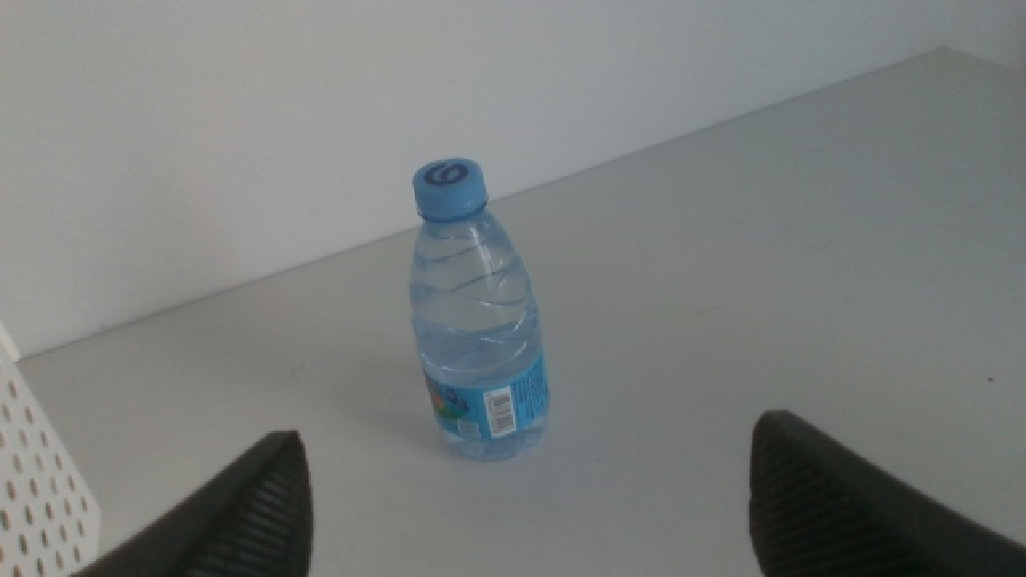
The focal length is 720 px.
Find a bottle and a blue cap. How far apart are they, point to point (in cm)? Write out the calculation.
Bottle: at (472, 298), depth ≈ 33.8 cm
Blue cap: at (451, 193), depth ≈ 31.7 cm
Offset in the image plane ≈ 4.7 cm
Depth offset = 33.8 − 31.7 = 2.1 cm
Distance = √(offset in the image plane² + depth offset²) = √(4.7² + 2.1²) = 5.1 cm
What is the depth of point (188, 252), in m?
0.539
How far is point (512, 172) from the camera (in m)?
0.611
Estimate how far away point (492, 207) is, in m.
0.618
